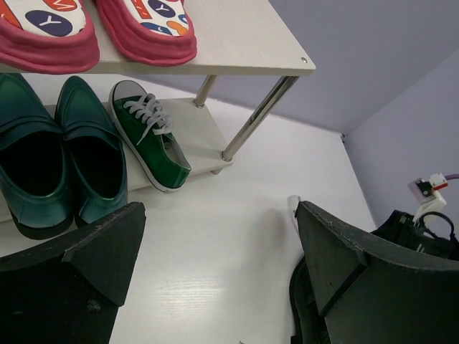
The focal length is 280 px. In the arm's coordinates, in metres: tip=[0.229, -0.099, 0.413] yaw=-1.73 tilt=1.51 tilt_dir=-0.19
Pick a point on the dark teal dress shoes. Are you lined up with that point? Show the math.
Dark teal dress shoes: at (61, 158)
Going straight down, the gripper lands at: (116, 316)
Error right in the image ≈ -0.130 m
Error up in the image ≈ 0.166 m
Image right, in the arm's axes = (cos(yaw), sin(yaw)) = (cos(-1.73), sin(-1.73)) = (-0.159, -0.987)
Image up, in the arm's axes = (-sin(yaw), cos(yaw)) = (0.987, -0.159)
Move = error right × image right + error up × image up = -0.130 × (-0.159, -0.987) + 0.166 × (0.987, -0.159) = (0.185, 0.102) m
New position = tip + move = (0.229, -0.099) + (0.185, 0.102) = (0.414, 0.003) m
Length of the move = √(0.185² + 0.102²) = 0.211 m
Lined up (within 0.02 m)? 0.211 ≥ 0.02, so no
